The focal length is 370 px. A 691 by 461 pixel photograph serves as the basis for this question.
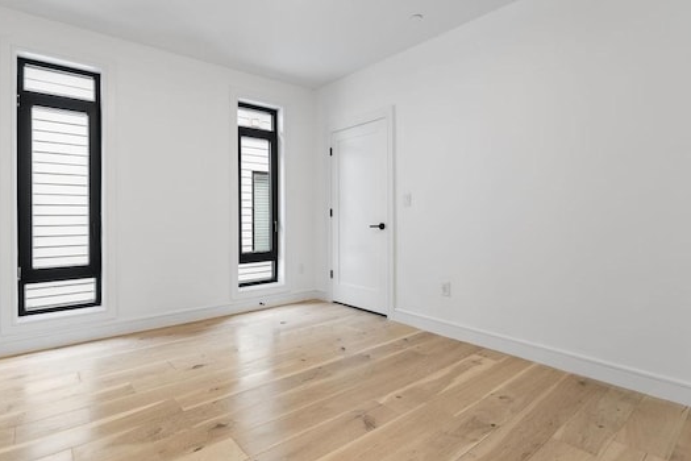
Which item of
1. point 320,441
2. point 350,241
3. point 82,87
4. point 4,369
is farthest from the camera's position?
point 350,241

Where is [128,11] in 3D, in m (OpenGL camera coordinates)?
(-1.68, 1.69, -2.72)

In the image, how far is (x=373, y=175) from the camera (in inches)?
157

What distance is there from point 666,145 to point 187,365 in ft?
10.7

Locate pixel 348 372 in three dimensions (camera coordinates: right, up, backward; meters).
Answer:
(0.01, -0.94, -2.53)

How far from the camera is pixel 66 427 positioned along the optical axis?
5.86 feet

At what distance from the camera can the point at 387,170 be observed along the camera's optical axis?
3.78 m

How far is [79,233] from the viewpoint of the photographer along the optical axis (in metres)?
3.10

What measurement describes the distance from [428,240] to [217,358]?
6.68 feet

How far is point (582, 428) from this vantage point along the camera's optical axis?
6.35ft

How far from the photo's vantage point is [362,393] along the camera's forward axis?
224 centimetres

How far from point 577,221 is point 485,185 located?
2.31ft

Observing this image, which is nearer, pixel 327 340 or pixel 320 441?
pixel 320 441

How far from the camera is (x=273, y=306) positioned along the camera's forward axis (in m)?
4.26

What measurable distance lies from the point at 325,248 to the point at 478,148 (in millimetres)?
2209

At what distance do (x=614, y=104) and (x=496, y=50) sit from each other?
3.14 feet

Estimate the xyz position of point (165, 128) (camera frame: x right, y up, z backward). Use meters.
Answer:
(-1.73, 0.98, -3.43)

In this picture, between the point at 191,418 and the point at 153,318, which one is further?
the point at 153,318

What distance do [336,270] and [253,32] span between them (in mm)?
2672

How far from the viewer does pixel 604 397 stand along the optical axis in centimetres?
228

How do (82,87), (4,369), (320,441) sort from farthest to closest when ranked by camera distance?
(82,87) → (4,369) → (320,441)

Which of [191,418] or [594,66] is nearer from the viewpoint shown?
[191,418]

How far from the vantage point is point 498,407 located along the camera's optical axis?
2117mm
